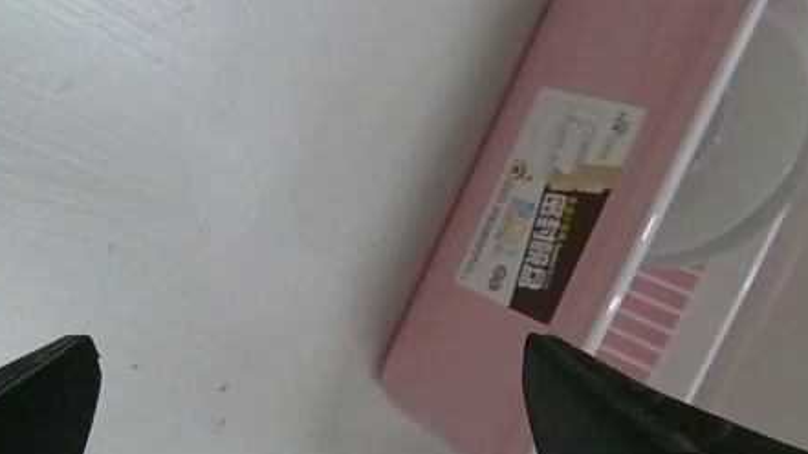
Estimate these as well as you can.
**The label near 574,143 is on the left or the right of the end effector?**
Right.

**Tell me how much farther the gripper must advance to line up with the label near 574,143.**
About 11.0 inches.

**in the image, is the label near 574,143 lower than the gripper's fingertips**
No.

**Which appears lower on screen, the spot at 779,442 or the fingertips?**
The spot at 779,442.

